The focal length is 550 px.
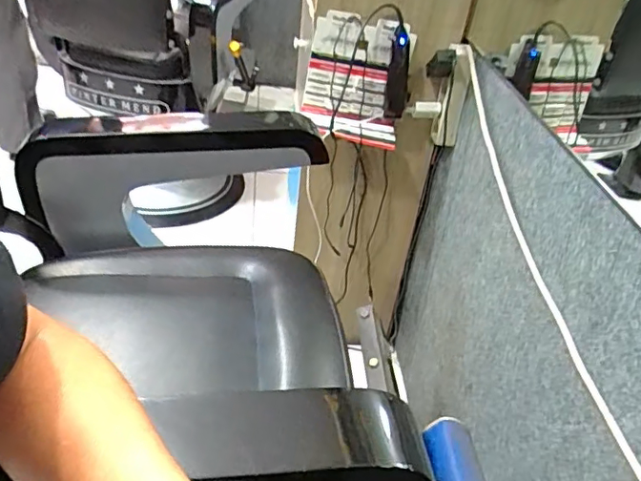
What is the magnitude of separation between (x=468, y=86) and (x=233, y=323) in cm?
65.2

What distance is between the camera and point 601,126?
181.3 centimetres

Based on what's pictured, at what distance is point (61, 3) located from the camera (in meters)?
1.426

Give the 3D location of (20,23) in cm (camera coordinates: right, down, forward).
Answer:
(-95.9, -69.3, 175.7)

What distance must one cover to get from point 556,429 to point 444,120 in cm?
63.9

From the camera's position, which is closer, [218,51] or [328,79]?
[328,79]

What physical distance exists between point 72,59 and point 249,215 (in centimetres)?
76.3

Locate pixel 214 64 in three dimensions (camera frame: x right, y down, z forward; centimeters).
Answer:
(-32.4, -53.6, 167.3)

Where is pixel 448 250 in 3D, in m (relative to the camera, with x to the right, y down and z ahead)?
(0.276, 0.022, 1.183)

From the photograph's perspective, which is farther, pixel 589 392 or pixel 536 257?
pixel 536 257

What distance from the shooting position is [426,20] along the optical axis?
3.221ft

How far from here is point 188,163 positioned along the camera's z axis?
85.5 cm

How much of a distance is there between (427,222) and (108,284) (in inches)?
30.06

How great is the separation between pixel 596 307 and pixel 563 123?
629 mm

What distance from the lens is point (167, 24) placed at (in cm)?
147.6

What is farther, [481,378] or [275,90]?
[275,90]

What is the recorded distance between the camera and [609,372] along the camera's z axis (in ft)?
2.062

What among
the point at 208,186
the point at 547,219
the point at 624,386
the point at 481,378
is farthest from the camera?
the point at 208,186

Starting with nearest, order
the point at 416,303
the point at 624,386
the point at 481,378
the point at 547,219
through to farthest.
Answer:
the point at 624,386, the point at 547,219, the point at 481,378, the point at 416,303

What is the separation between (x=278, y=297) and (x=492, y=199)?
1.405 ft

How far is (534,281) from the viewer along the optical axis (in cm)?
79.8

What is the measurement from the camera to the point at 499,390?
2.972 ft

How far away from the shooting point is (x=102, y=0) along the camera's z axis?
1.388 m
